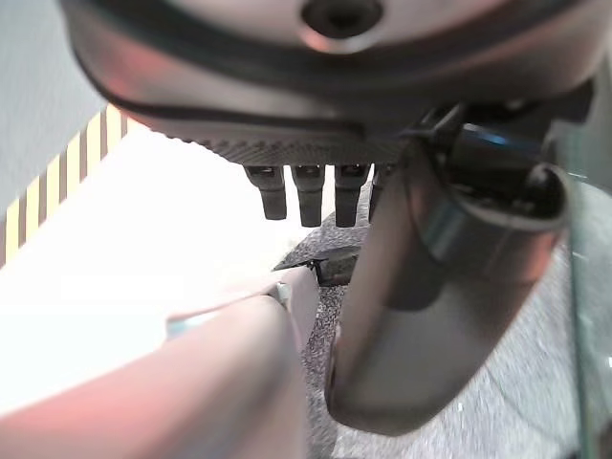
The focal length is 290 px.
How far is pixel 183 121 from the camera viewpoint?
0.197 feet

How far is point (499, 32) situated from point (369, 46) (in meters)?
0.018

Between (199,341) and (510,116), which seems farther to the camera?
(199,341)

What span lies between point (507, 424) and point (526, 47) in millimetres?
676

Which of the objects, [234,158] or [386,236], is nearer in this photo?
[386,236]

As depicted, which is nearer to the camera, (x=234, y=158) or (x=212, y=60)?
(x=212, y=60)

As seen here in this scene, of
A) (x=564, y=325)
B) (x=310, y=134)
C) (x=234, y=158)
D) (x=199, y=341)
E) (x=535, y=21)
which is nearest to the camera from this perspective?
(x=535, y=21)

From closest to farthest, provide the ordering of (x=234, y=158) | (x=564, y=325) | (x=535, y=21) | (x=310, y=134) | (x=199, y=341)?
(x=535, y=21), (x=310, y=134), (x=234, y=158), (x=199, y=341), (x=564, y=325)

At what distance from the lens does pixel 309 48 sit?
4.4 centimetres

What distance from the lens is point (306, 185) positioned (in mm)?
152

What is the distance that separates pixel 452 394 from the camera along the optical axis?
73 mm

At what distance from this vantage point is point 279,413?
9.3cm

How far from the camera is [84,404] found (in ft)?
0.328

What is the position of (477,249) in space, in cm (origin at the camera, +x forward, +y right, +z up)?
(5.0, 2.7, -0.1)

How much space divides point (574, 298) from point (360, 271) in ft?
2.223

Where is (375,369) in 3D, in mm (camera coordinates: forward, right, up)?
(76, 14, -34)

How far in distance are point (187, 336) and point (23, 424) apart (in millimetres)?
59

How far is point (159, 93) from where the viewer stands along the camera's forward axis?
2.08 inches

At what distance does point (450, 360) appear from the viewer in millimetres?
67

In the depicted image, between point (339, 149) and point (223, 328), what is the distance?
0.251 feet

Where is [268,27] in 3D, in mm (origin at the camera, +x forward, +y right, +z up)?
(42, -8, 31)

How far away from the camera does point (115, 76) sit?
5.1 cm

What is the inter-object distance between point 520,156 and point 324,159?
0.154 feet
